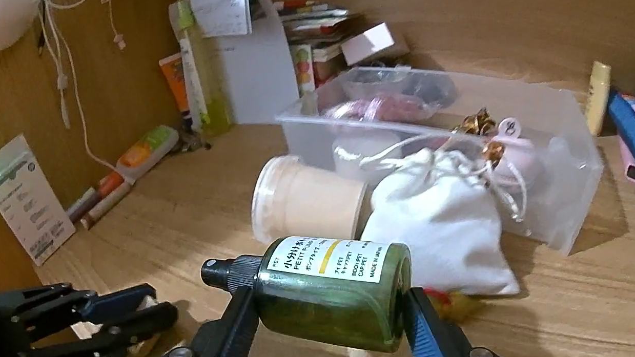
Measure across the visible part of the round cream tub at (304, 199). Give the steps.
True size ≈ 7.0 cm
Edge pixels: (252, 200), (364, 200)
Size in pixels = 364 − 252 = 112 px
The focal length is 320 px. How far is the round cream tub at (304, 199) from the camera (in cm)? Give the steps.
Depth = focal length × true size / size in pixels = 320 × 7.0 / 112 = 20.0 cm
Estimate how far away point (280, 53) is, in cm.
36.4
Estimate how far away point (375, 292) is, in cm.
9.5
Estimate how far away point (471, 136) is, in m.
0.182
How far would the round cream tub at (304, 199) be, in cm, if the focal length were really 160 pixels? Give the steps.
Depth = focal length × true size / size in pixels = 160 × 7.0 / 112 = 10.0 cm
